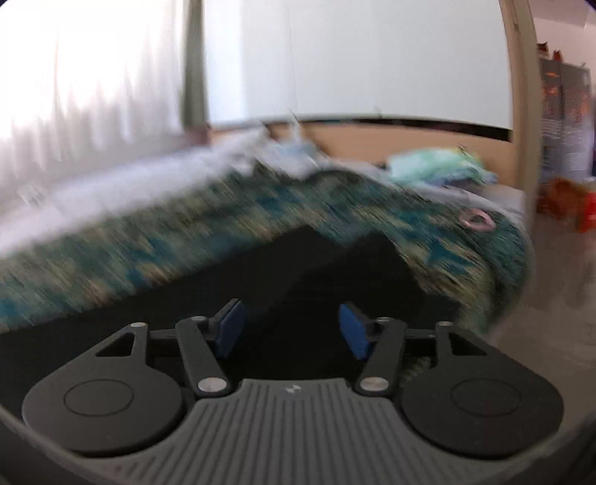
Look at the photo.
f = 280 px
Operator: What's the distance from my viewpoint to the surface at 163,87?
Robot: Approx. 136.7 cm
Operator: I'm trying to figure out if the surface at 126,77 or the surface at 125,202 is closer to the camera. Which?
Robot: The surface at 125,202
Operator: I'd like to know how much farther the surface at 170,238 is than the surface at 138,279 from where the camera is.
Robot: Approx. 9.3 cm
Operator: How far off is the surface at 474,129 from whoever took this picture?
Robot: Approx. 53.9 cm
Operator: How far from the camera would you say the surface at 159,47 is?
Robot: Approx. 124.9 cm
